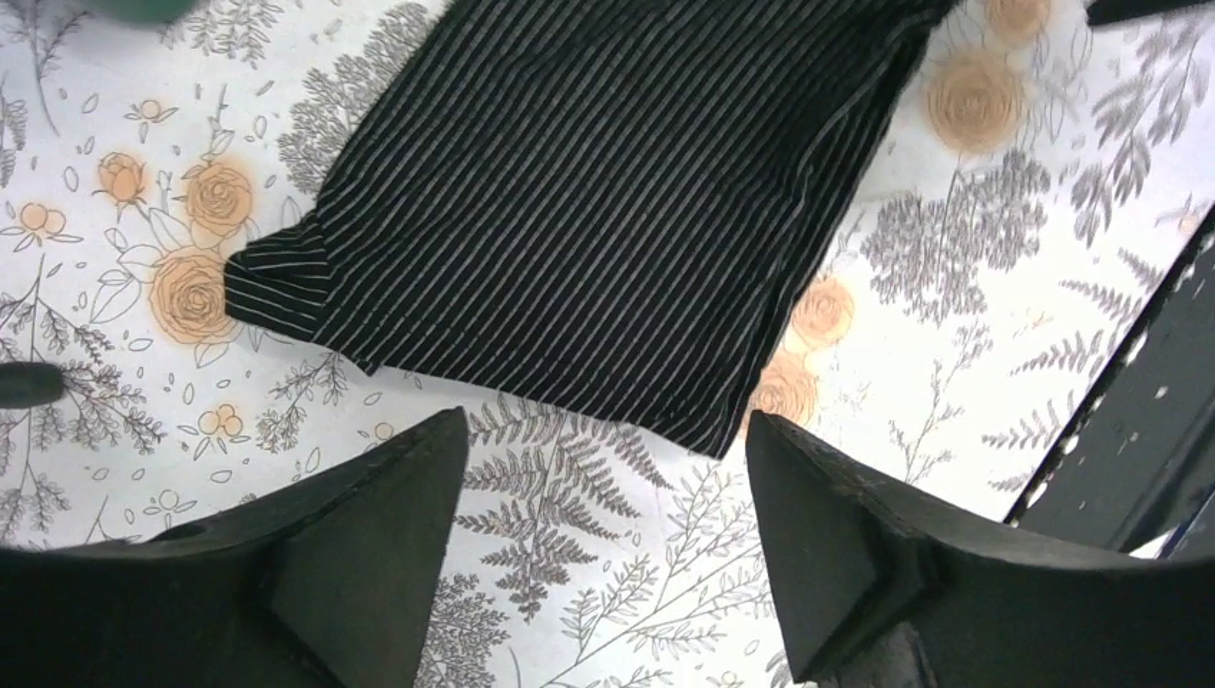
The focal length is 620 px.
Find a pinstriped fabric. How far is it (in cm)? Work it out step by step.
Pixel: (559, 242)
Endpoints: (408, 63), (814, 270)
Size in the image = sqrt((814 - 408)^2 + (270 - 63)^2) = 456 px
Physical size ≈ 17.7 cm
Depth = focal length * physical size / size in the image = 620 * 17.7 / 456 = 24.1 cm
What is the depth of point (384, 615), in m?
0.099
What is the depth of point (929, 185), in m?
0.252
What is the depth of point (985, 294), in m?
0.255
